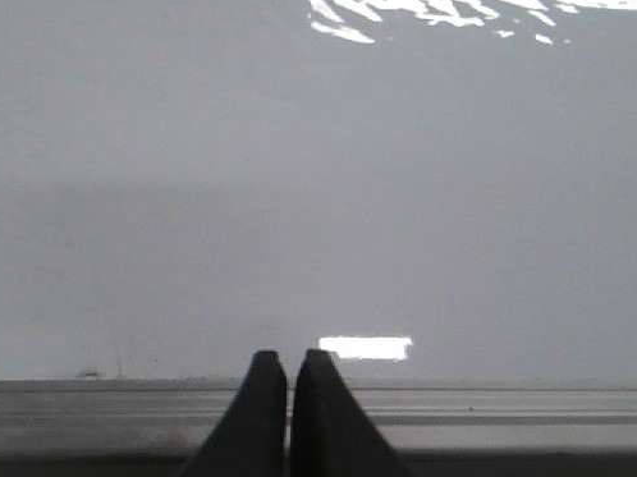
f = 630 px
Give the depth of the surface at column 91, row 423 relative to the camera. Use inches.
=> Estimated at 6.8 inches.
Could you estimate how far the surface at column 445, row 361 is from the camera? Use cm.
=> The depth is 17.9 centimetres.
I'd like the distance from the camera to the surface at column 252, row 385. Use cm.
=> Looks like 9.7 centimetres.
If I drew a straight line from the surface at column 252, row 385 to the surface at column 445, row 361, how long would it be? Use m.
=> Somewhere around 0.094 metres.
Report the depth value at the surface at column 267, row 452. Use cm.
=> That's 8.0 centimetres.
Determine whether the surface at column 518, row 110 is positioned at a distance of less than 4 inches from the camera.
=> no
